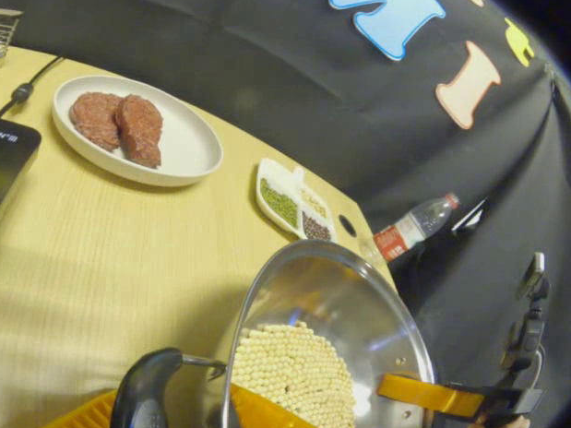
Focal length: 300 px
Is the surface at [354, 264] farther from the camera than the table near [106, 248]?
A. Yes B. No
A
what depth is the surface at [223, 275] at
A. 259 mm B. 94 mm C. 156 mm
A
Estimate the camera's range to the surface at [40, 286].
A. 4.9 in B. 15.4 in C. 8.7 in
A
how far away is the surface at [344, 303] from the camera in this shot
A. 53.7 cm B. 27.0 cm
B
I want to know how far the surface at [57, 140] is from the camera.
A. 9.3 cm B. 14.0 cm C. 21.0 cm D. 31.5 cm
C
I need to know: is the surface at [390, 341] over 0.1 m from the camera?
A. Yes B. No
A
